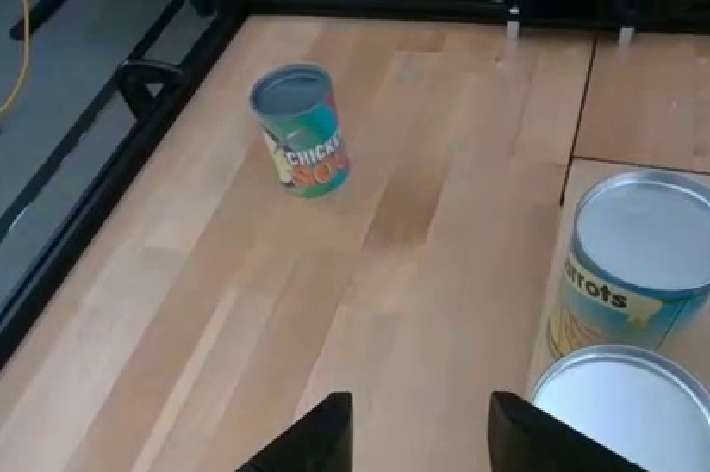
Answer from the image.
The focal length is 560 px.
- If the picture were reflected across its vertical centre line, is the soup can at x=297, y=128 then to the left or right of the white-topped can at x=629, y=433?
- right
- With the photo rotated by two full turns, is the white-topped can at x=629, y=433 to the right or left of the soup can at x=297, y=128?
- right
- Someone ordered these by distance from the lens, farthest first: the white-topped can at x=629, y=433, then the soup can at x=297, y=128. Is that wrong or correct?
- wrong
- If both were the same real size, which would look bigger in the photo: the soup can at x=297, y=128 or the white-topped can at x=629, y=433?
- the white-topped can
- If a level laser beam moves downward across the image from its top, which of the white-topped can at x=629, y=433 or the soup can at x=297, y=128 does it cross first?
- the soup can
